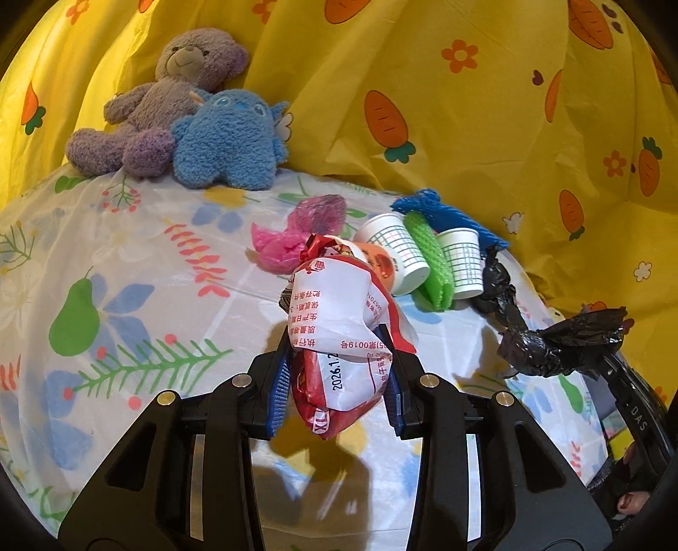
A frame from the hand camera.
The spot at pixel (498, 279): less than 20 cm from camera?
no

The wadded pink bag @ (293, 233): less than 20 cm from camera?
no

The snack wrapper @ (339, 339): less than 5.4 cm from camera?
no

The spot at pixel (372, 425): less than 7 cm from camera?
no

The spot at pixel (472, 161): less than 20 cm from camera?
no

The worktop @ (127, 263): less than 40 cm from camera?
yes

